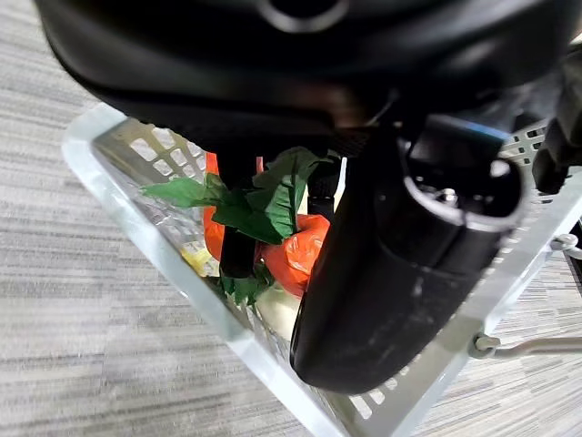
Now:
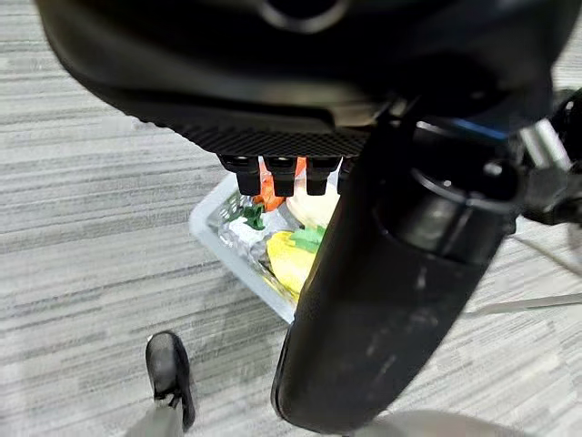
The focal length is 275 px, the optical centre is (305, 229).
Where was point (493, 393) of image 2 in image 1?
out of view
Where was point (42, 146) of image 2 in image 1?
out of view
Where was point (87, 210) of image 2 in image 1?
out of view
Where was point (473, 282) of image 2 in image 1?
on the gripper
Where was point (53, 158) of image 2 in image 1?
out of view
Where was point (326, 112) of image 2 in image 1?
on the gripper
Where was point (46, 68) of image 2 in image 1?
out of view
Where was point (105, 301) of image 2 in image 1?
out of view
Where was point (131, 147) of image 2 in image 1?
[51, 201]
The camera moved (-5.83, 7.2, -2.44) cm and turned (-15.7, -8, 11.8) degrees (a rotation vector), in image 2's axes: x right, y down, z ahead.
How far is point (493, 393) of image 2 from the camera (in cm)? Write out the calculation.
Same point in image 1: out of view, so can't triangulate
Depth ≈ 78.9 cm
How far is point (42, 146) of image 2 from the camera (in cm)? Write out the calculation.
Same point in image 1: out of view, so can't triangulate
Depth ≈ 58.6 cm
